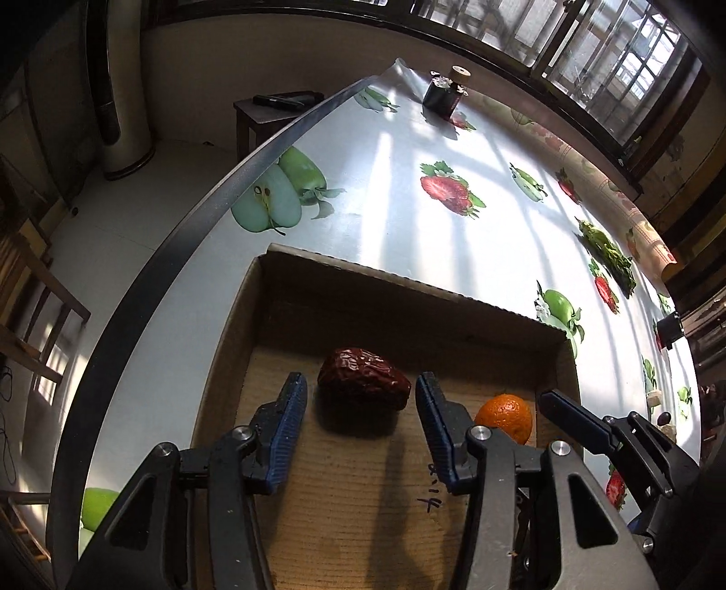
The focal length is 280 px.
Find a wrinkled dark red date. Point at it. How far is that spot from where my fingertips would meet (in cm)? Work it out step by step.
Where the fingertips would meet: pixel (361, 378), depth ≈ 13.1 cm
Wrinkled dark red date: pixel (354, 376), depth ≈ 11.8 cm
Forward = object depth - fingertip depth = 11.8 - 13.1 = -1.3 cm
Right of the fingertips ≈ -0.3 cm
Down from the fingertips ≈ -0.4 cm
Distance = √(forward² + right² + down²) = √((-1.3)² + (-0.3)² + (-0.4)²) = 1.4 cm
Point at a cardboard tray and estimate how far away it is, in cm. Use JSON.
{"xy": [361, 513], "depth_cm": 10.8}
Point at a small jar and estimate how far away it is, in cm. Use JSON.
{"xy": [444, 93], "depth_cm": 34.1}
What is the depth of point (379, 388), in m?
0.120
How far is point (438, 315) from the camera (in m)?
0.147
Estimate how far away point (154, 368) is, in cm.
9.9
